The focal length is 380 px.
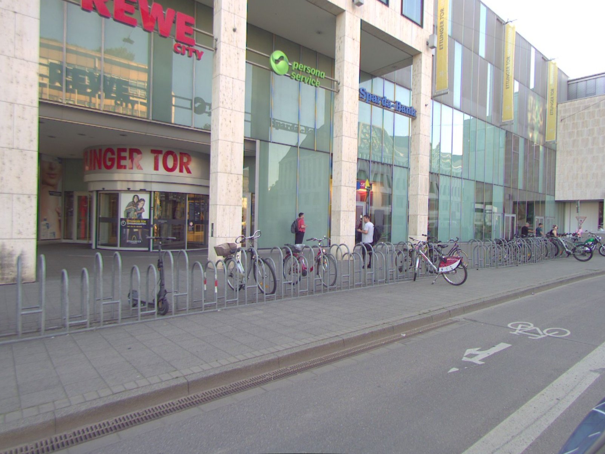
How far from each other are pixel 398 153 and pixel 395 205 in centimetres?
291

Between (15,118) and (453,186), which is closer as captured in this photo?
(15,118)

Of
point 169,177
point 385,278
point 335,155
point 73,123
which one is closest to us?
point 385,278

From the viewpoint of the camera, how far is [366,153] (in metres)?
19.8

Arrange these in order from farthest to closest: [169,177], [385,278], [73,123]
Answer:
[169,177], [73,123], [385,278]

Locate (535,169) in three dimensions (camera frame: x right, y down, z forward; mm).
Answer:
(25258, -5987, 40484)

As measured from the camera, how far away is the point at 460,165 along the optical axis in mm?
26091

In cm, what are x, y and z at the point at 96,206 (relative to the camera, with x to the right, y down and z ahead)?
(-1033, -102, 1881)

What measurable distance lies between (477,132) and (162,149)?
22.6 metres

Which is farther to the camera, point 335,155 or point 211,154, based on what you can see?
point 335,155

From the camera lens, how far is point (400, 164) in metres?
21.6

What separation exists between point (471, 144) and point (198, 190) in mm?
20196

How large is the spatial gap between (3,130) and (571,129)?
45803 mm

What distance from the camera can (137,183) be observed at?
1512cm

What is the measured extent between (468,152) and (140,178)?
2206cm

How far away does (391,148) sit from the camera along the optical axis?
69.3 feet

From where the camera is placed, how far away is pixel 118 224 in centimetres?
1540

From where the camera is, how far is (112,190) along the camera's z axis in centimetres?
1549

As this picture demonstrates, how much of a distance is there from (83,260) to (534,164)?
43.9 metres

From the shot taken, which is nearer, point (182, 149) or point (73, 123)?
point (73, 123)

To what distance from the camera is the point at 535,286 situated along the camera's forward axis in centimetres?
871

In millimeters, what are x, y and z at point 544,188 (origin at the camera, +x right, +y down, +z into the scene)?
(23528, -3645, 36415)

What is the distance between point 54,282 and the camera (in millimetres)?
8045
